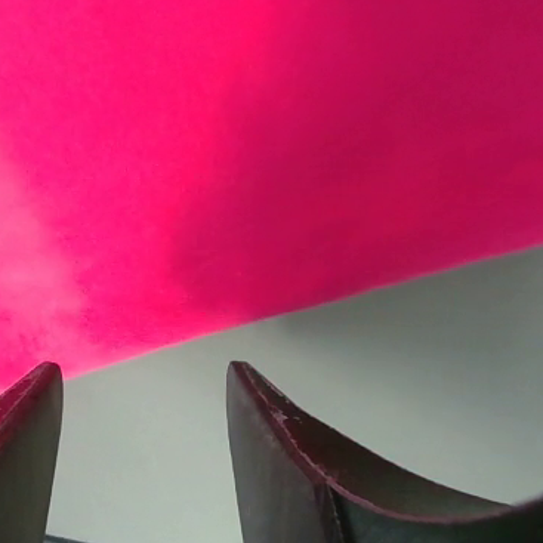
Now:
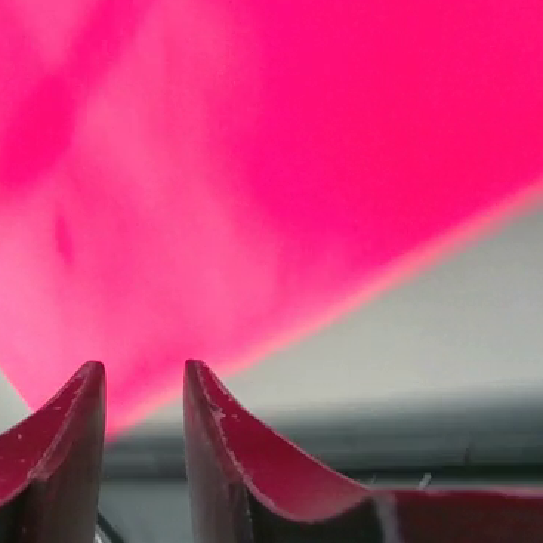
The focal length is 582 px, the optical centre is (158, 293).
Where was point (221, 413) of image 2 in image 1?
on the gripper
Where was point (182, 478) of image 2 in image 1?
out of view
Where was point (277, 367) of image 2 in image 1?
[161, 529]
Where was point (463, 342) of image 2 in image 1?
out of view
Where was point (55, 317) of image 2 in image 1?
hidden
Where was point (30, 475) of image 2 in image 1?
on the gripper
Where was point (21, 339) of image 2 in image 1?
out of view
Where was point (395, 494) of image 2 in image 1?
on the gripper
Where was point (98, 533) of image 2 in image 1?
out of view
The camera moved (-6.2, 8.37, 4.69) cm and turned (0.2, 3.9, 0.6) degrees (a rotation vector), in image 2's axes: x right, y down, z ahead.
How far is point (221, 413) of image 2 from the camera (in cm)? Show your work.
Match in image 1: it moves with the camera, so can't triangulate
Depth ≈ 10.5 cm
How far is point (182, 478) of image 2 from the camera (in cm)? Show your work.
Match in image 1: out of view, so can't triangulate
Depth ≈ 30.9 cm
